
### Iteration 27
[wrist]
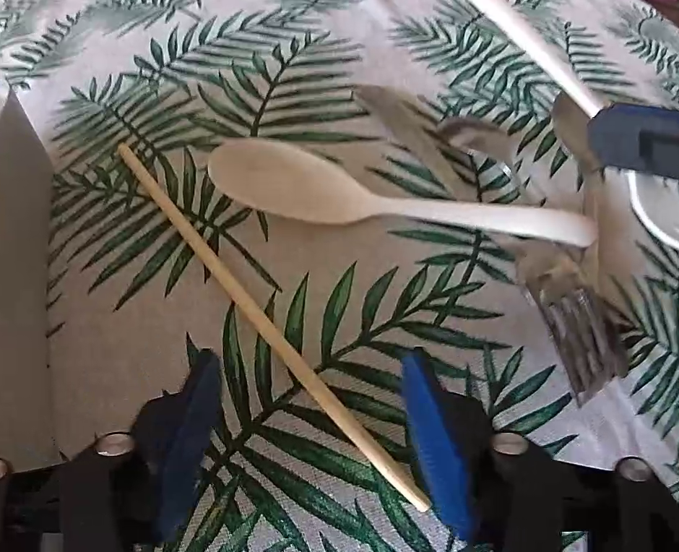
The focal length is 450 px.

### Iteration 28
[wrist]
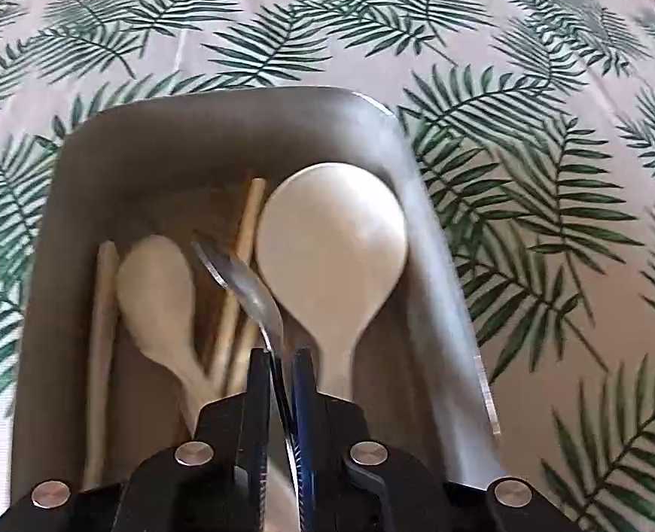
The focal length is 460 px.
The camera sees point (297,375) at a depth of 10.9 centimetres.
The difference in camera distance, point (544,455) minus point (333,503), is 8.0 centimetres.
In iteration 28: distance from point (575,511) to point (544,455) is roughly 2.8 centimetres
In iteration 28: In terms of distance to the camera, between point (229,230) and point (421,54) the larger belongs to point (421,54).
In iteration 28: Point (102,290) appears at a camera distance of 15.8 centimetres.
